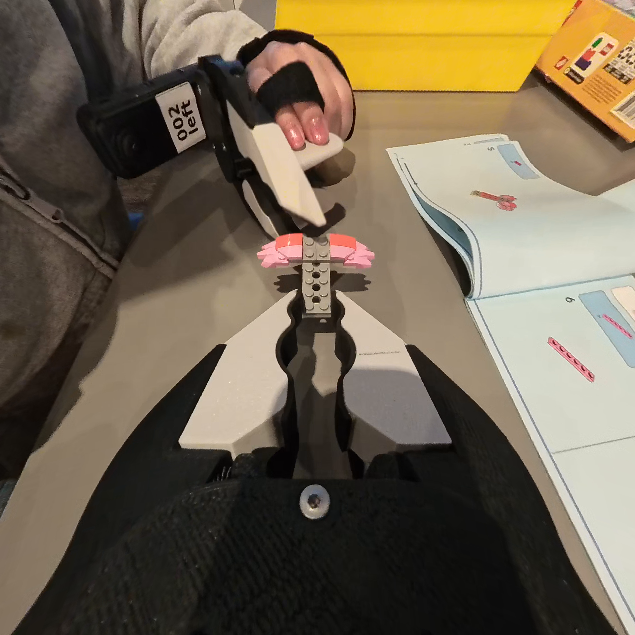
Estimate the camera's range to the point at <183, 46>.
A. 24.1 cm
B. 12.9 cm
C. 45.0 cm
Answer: A.
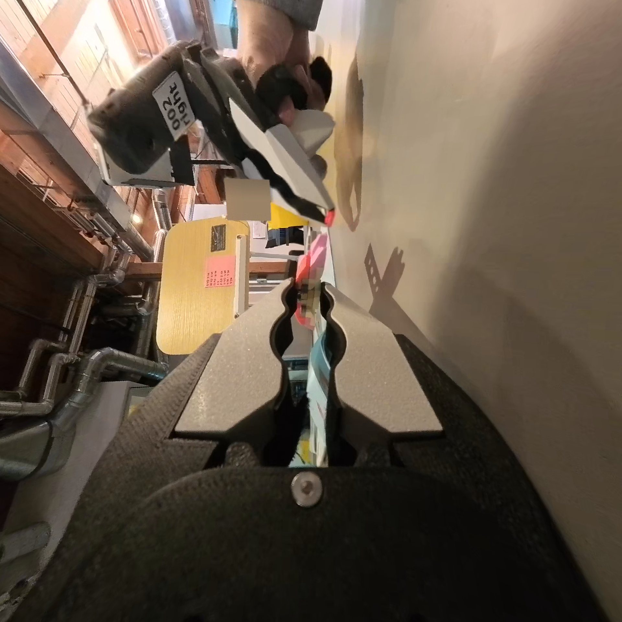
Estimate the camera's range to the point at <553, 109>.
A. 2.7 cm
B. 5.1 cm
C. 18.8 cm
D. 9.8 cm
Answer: B.
